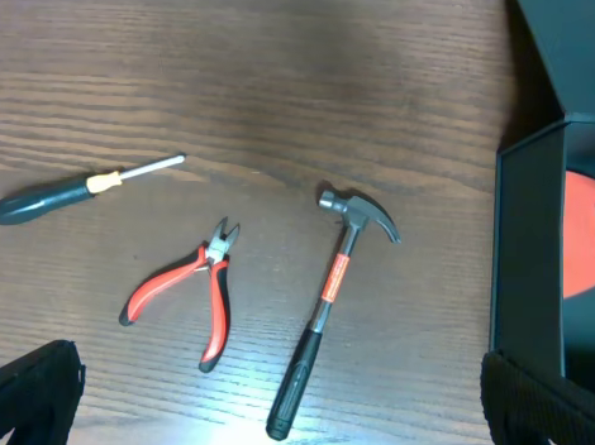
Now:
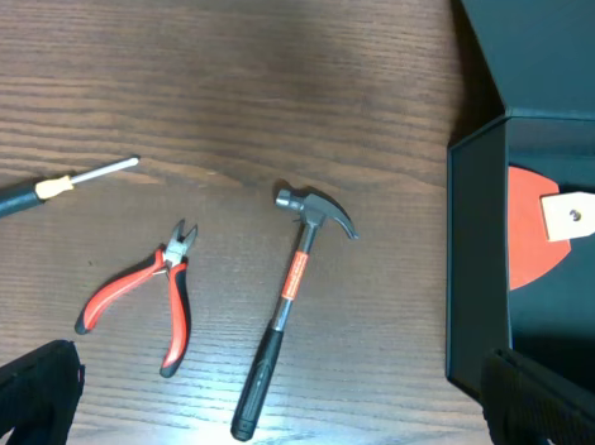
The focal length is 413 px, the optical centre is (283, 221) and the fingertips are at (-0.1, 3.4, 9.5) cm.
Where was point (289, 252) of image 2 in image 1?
[330, 254]
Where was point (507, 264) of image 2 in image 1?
[560, 276]
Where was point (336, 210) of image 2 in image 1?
[379, 213]
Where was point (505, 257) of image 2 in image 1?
[559, 268]
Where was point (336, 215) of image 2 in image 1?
[379, 218]
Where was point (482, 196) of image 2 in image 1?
[535, 203]
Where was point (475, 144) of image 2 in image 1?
[527, 150]
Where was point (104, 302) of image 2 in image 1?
[147, 296]
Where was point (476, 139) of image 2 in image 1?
[529, 145]
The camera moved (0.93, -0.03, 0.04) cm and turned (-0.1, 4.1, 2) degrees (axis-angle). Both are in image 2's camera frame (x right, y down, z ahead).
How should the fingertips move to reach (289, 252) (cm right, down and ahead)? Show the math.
Same point in image 1: (330, 254)
Lens distortion: small
With the camera's turn undone = (330, 254) rotated by (0.1, -4.1, -2) degrees = (301, 252)
Parallax in x = 301 − 289 = 12 px
Pixels from centre = 301 − 283 = 18 px
Depth = (focal length × move right − pixels from centre × move ahead) / parallax = (413 × 0.93 − 18 × 0.04) / 12 = (384.09 − 0.72) / 12 = 383.37 / 12 = 31.9 cm
Right of the camera = (x − centre x) × depth / focal length = (289 − 283) × 31.9 / 413 = 0.5 cm
Down from the camera = (y − centre y) × depth / focal length = (252 − 221) × 31.9 / 413 = 2.4 cm
From the fingertips = (right, down, depth) − fingertips = (0.5, 2.4, 31.9) − (-0.1, 3.4, 9.5) = (0.6, -1.0, 22.4) cm
Would closing now pinch that exact spot? no
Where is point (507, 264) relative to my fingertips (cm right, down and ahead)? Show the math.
Same point in image 1: (560, 276)
Lens distortion: small, but there's too little parallax to triangulate reliably
Depth ≈ 24.6 cm
Right of the camera ≈ 13.5 cm
Down from the camera ≈ 2.6 cm
From the fingertips = (right, down, depth) − fingertips = (13.5, 2.6, 24.6) − (-0.1, 3.4, 9.5) = (13.6, -0.8, 15.1) cm
Would closing now pinch that exact spot? no
